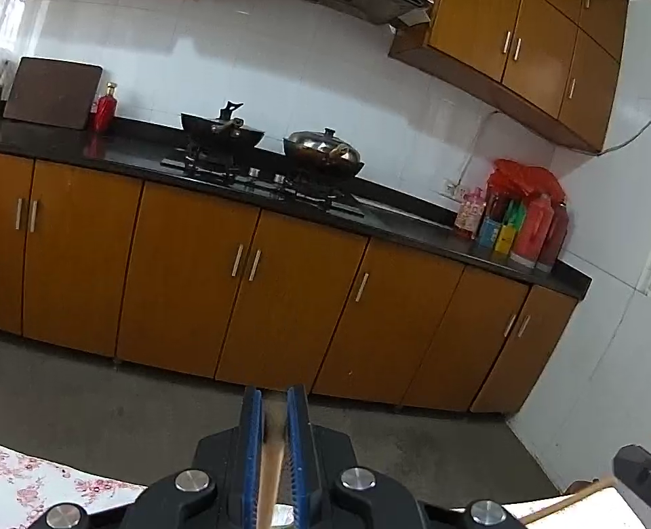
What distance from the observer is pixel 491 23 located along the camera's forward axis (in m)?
1.438

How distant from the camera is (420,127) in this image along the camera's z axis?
1909 millimetres

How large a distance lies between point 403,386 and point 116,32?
6.432 ft

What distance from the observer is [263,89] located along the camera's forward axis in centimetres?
169.2

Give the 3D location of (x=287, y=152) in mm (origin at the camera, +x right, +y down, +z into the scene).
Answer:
(-135, -425, 1539)

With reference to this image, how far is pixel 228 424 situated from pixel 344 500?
1414 mm

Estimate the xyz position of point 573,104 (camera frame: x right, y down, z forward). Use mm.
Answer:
(1204, -776, 1646)

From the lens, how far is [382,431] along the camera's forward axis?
1615mm

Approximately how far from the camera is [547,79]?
1577 mm

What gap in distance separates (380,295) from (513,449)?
111.3 centimetres

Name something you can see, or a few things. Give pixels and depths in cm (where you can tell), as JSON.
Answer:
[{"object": "wooden chopstick", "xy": [266, 498]}, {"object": "black counter", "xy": [141, 159], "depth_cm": 128.3}]

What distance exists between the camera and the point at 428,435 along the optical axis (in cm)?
168.5

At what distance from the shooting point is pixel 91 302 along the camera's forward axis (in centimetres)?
126.4

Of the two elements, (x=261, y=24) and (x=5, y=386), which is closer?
(x=5, y=386)

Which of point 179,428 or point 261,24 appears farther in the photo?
point 261,24

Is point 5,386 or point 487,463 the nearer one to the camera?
point 5,386

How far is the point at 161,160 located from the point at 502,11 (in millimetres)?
1512

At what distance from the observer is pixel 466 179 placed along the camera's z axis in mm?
2047
